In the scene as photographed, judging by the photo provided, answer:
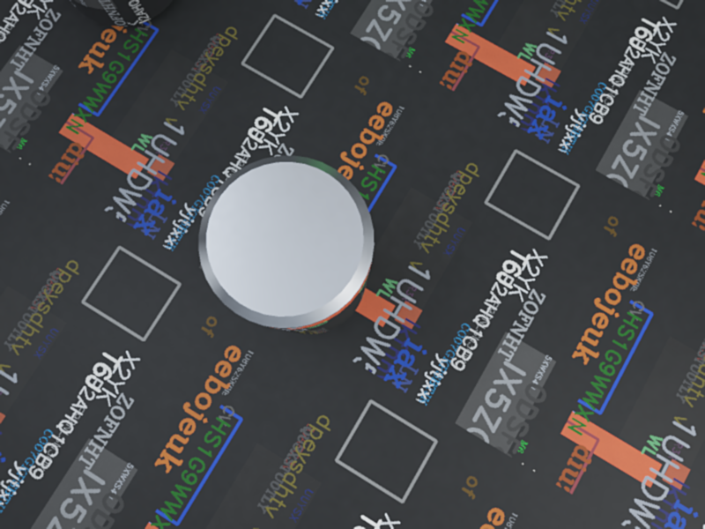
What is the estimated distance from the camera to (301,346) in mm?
320

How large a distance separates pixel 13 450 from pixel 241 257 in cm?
21.3

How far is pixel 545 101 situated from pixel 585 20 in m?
0.061

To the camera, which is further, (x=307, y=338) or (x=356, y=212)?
(x=307, y=338)

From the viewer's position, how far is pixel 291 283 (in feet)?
0.663

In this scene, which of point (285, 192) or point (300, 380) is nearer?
point (285, 192)

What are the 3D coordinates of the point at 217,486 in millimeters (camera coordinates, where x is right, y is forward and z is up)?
(-75, 308, -123)

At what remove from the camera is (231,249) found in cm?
20.4

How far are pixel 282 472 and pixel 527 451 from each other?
138 mm

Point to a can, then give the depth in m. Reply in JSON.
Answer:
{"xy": [288, 244], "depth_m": 0.204}

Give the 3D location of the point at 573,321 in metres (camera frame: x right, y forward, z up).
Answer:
(0.128, 0.322, -0.033)

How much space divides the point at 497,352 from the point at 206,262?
186mm

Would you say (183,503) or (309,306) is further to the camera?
(183,503)

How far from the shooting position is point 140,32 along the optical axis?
0.348 metres

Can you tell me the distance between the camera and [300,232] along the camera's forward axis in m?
0.205

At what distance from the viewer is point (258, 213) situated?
0.206m

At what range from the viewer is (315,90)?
0.342 meters

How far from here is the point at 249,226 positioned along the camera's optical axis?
20.5 centimetres
